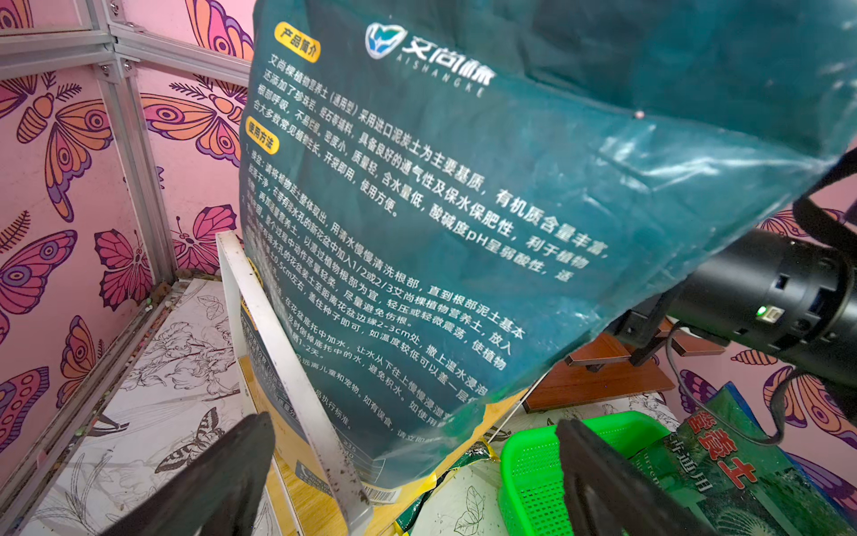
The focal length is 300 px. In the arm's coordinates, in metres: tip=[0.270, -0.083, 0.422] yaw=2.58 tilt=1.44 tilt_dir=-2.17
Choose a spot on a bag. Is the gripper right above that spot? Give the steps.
Bag: at (501, 164)
Going straight down, the gripper lands: below the image
Error right in the image ≈ 0.009 m
Error up in the image ≈ 0.044 m
Image right, in the arm's axes = (cos(yaw), sin(yaw)) = (cos(2.58), sin(2.58)) = (-0.846, 0.533)
Image up, in the arm's axes = (-sin(yaw), cos(yaw)) = (-0.533, -0.846)
Move = error right · image right + error up · image up = 0.009 · (-0.846, 0.533) + 0.044 · (-0.533, -0.846) = (-0.031, -0.032) m
Goal = tip + move = (0.270, -0.083) + (-0.031, -0.032) = (0.239, -0.115) m
Distance to move = √((-0.031)² + (-0.032)²) = 0.045 m
Lined up (within 0.02 m)? 0.045 ≥ 0.02, so no
